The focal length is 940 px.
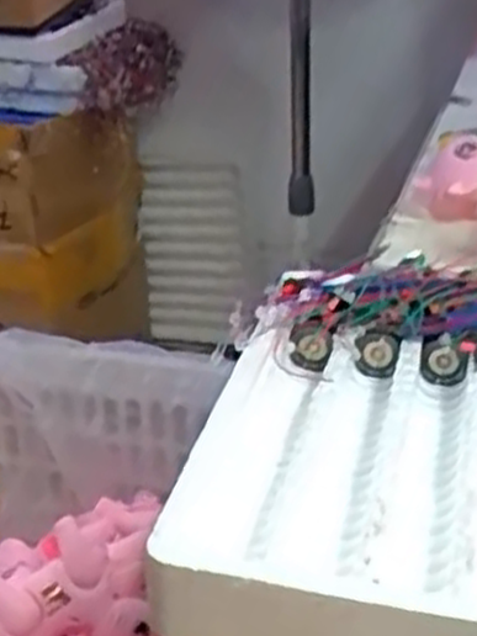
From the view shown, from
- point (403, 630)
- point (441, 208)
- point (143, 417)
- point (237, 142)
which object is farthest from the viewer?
point (237, 142)

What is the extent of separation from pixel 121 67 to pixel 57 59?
0.104 meters

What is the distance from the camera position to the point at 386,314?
46.5 cm

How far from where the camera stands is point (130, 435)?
3.886ft

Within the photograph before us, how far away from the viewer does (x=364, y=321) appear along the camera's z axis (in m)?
0.473

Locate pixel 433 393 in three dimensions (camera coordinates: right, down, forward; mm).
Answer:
(97, 38, 471)

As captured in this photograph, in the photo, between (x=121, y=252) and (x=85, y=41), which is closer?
(x=85, y=41)

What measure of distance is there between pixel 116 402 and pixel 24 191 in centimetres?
39.3

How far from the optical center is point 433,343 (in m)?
0.460

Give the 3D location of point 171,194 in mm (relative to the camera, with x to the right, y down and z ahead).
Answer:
(-126, -231, 1786)

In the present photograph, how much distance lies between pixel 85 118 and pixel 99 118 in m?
0.021

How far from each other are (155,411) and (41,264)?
1.281 ft

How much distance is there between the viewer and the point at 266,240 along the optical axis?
5.490 ft

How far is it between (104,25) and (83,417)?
688 mm

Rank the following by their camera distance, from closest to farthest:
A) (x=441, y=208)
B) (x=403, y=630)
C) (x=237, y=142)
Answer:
(x=403, y=630) < (x=441, y=208) < (x=237, y=142)

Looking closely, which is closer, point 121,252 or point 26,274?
point 26,274

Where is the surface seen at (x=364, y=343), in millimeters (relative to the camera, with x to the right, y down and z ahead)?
(63, 13, 474)

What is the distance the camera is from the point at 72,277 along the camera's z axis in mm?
1485

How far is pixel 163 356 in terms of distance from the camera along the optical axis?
1147 millimetres

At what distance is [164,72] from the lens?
1.592 metres

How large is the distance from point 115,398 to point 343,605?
0.899 metres

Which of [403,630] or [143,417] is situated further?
[143,417]

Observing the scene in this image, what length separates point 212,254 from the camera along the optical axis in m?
1.793
